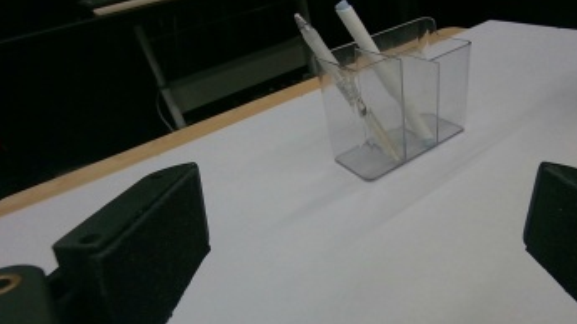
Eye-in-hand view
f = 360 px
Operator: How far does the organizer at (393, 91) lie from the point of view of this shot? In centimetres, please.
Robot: 28.8 centimetres, roughly.
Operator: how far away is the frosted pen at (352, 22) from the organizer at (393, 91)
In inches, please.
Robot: Straight line: 2.8 inches.
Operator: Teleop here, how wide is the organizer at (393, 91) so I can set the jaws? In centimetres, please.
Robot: 13.3 centimetres wide.
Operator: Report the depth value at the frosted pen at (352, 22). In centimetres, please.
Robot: Estimated at 30.0 centimetres.
